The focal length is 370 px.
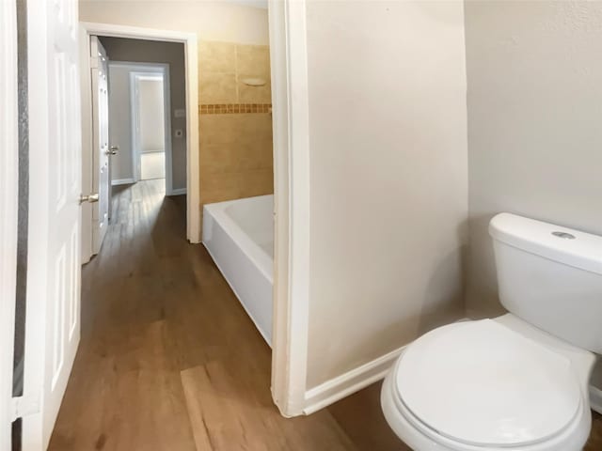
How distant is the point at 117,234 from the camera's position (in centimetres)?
375

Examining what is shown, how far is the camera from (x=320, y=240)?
4.37ft

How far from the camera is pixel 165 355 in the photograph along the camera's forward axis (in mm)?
1835

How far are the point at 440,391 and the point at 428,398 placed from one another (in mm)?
45

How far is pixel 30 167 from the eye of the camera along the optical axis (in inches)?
40.5

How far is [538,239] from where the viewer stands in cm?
125

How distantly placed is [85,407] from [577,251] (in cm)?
186

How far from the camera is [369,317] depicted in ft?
5.06

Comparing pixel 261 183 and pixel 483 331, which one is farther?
pixel 261 183

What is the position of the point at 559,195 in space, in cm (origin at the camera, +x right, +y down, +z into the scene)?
(96, -11, 138)

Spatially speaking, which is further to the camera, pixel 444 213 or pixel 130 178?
pixel 130 178

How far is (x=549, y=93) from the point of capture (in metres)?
1.36

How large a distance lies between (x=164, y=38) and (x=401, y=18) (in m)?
2.31

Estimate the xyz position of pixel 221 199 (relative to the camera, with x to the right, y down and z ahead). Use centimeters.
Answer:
(-74, -24, 350)

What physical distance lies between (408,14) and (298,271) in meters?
1.05

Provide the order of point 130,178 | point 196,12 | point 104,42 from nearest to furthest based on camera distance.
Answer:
1. point 196,12
2. point 104,42
3. point 130,178

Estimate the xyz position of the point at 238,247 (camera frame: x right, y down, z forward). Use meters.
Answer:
(-0.40, 0.14, 2.38)

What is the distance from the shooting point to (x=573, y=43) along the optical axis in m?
1.27

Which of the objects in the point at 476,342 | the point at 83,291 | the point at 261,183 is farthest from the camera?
the point at 261,183

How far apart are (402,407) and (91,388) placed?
4.37 feet

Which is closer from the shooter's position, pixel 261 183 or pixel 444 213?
pixel 444 213

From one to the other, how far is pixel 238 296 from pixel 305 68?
1630 millimetres

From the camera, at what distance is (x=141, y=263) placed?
303 cm
